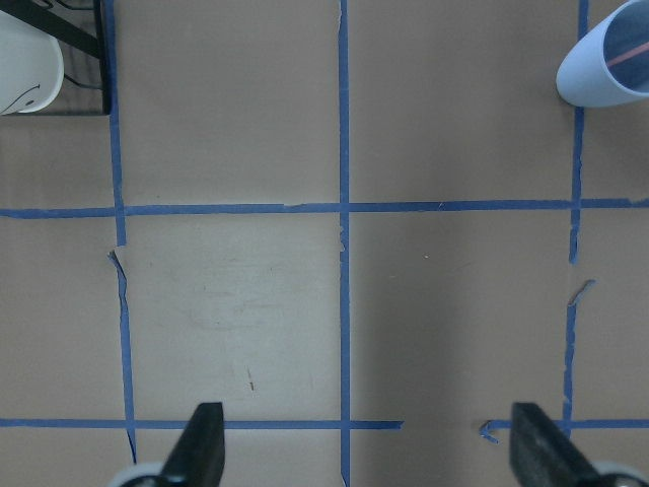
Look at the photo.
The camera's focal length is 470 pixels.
The estimated depth of the spot at pixel 630,184 from the camera is forty-nine centimetres.
From the lens, the spot at pixel 92,177 is about fifty centimetres away.
Measured point to point, the spot at pixel 92,177 and the spot at pixel 476,18 are forty-three centimetres apart.
From where the picture was taken, the spot at pixel 234,29 is about forty-eight centimetres away.
The spot at pixel 402,247 has a depth from the camera of fifty centimetres.
